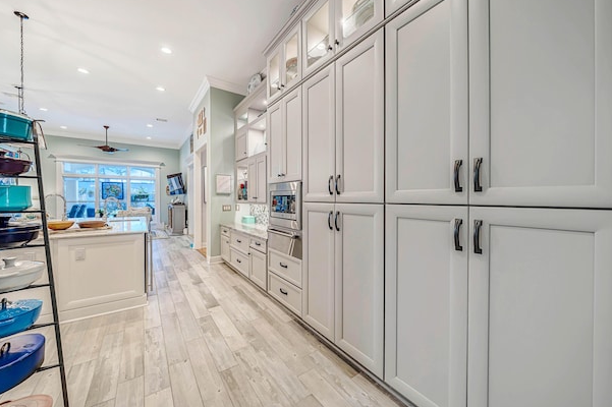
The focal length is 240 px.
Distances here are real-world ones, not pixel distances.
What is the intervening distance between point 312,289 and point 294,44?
96.5 inches

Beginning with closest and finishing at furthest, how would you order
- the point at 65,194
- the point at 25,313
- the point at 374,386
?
1. the point at 25,313
2. the point at 374,386
3. the point at 65,194

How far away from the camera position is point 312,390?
156 cm

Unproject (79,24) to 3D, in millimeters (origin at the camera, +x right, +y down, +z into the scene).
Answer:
(-2659, -2101, 2798)

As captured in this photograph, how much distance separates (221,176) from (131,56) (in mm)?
2103

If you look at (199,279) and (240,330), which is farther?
(199,279)

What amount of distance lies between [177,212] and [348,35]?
26.1 feet

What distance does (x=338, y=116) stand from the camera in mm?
1797

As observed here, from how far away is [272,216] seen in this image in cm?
274

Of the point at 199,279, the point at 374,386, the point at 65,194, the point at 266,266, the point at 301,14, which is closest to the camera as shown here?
the point at 374,386

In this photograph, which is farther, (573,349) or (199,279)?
(199,279)

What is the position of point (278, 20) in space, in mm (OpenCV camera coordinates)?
(-322, -2128, 2786)

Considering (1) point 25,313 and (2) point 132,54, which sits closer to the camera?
(1) point 25,313

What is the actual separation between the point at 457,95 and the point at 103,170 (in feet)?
34.1

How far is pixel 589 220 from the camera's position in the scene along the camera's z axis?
83cm

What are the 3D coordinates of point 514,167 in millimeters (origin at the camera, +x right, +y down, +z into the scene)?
(843, -146, 979)

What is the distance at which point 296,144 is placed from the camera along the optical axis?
2286 millimetres

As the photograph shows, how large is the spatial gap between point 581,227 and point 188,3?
11.5 ft

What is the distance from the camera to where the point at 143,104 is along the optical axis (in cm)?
523

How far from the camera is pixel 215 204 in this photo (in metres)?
4.32

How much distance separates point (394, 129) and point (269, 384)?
182cm

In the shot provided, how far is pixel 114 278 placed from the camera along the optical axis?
103 inches

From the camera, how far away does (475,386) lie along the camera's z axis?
1105mm
